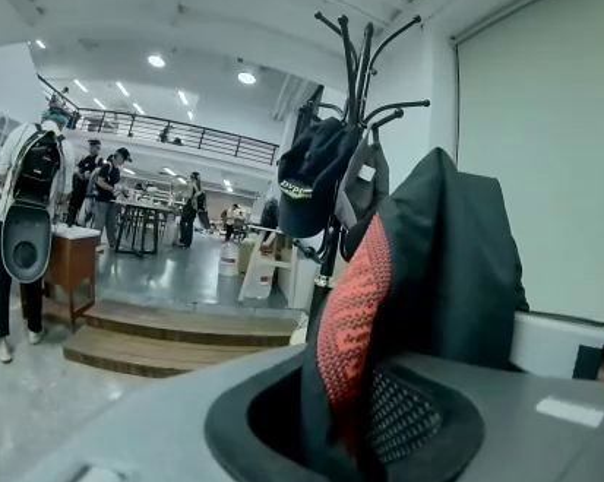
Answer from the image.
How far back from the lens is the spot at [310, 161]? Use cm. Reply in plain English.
Its depth is about 45 centimetres.
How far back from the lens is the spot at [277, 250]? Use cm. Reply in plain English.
Its depth is about 258 centimetres.
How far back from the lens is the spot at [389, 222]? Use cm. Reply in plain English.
Its depth is about 9 centimetres.
